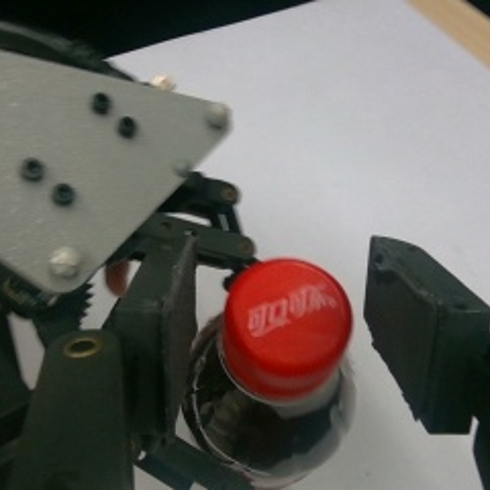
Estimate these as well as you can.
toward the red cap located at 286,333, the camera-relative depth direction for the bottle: closer
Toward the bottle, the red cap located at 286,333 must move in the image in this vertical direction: down.
